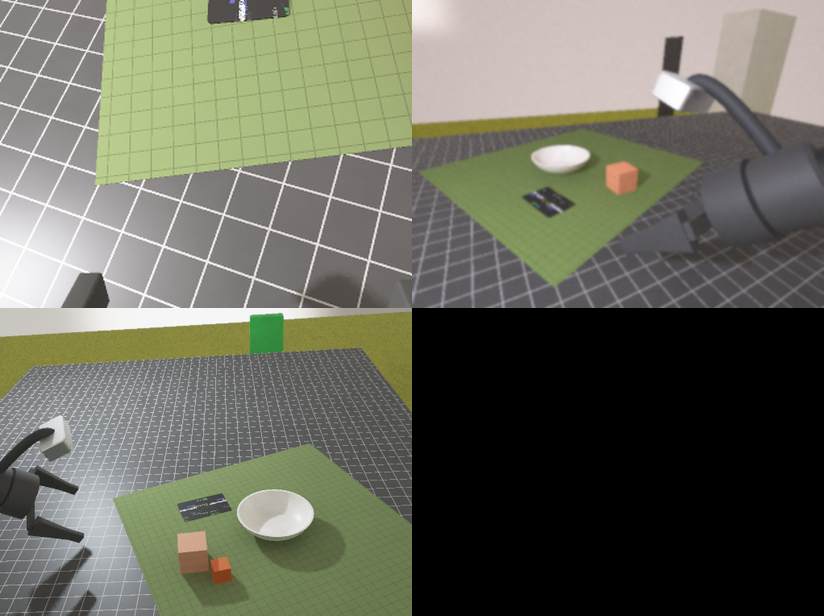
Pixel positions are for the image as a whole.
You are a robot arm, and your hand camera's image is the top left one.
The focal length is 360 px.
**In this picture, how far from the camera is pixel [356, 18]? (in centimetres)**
21.4 cm

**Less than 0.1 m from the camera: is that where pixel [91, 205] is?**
Nope

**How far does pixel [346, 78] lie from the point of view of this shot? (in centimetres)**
20.2 cm

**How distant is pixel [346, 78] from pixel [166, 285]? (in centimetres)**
15.3 cm

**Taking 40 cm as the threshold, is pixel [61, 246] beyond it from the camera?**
Nope

